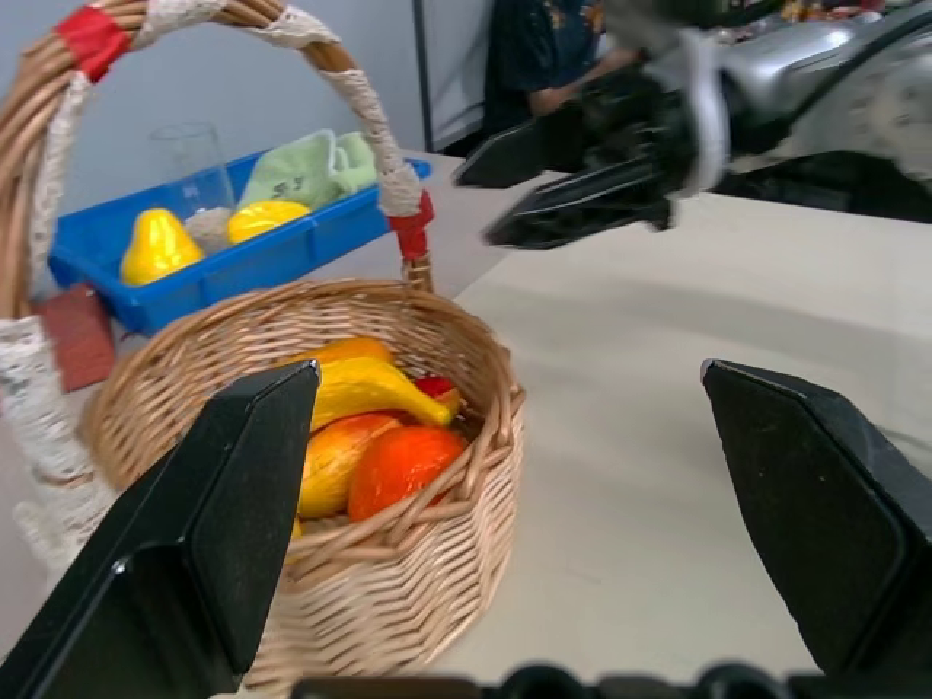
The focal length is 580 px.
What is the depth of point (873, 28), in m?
0.25
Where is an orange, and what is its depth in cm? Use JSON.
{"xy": [402, 459], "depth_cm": 26.9}
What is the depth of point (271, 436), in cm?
8.0
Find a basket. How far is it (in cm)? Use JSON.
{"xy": [376, 593], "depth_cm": 20.9}
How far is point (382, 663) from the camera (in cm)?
23.4
